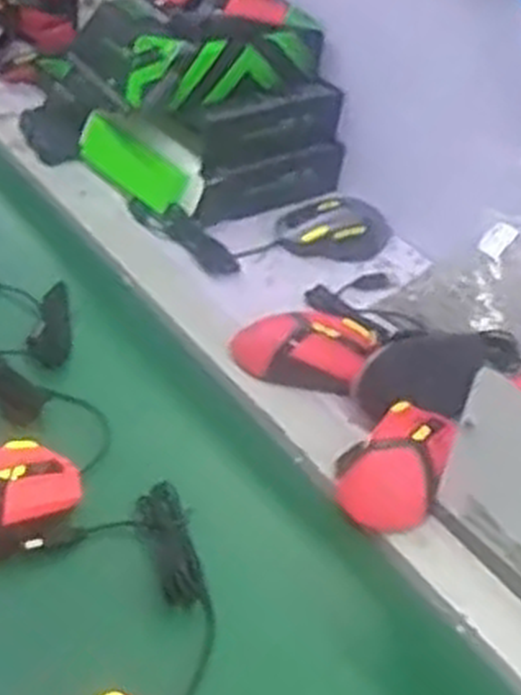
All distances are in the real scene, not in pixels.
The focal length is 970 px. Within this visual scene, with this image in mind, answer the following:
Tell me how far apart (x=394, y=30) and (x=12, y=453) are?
1050mm

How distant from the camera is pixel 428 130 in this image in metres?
1.449

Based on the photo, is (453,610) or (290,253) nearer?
(453,610)

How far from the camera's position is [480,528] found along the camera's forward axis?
2.238 ft

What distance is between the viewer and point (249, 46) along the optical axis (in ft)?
3.331

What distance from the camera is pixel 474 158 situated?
1.379m

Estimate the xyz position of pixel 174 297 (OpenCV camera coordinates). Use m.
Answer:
(-0.084, -0.048, 0.947)

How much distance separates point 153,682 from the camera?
0.583 metres

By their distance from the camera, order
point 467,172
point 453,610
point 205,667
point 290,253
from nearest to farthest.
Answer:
1. point 205,667
2. point 453,610
3. point 290,253
4. point 467,172

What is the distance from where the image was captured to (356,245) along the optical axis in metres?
1.004

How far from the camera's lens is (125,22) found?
108.5 cm

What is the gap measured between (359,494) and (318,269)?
0.326m

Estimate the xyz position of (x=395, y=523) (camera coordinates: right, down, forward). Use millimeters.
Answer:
(94, 125, 699)

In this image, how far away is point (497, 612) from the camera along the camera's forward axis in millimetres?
672

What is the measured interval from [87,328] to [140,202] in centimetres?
21.8

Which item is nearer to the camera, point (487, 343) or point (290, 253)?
point (487, 343)

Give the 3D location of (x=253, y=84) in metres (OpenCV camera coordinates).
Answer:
(-0.010, -0.271, 1.034)

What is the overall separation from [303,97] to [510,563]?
56.2 centimetres

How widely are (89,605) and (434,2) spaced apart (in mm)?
1110

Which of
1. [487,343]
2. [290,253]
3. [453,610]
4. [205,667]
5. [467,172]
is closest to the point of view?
[205,667]

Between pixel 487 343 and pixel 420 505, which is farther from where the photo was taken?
pixel 487 343

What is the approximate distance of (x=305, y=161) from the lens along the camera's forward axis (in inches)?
42.09

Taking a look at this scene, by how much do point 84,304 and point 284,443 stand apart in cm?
23.1
